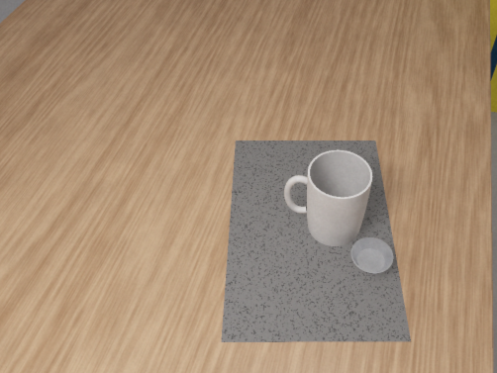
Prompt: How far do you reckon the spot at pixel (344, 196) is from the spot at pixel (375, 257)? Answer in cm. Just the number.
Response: 10.4

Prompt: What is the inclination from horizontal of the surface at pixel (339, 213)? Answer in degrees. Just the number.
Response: 89

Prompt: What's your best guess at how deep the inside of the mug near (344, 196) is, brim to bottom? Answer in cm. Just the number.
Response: 11.1

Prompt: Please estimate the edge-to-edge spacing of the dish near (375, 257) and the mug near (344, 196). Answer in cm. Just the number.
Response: 1.0

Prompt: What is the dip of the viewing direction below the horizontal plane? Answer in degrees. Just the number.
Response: 50

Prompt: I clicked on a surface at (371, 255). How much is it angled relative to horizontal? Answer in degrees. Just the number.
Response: 0

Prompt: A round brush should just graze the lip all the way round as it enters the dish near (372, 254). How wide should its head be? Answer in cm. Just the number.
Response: 5.4

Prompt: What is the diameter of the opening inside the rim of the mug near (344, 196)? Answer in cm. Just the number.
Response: 8.1

